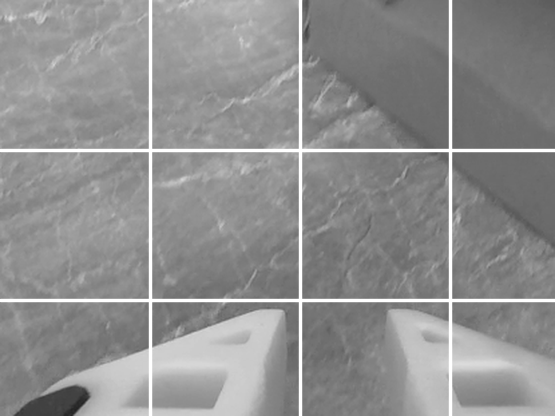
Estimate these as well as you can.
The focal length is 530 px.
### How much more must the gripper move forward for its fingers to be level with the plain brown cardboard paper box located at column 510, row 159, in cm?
8.4 cm

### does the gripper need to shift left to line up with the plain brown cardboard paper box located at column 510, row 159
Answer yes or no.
no

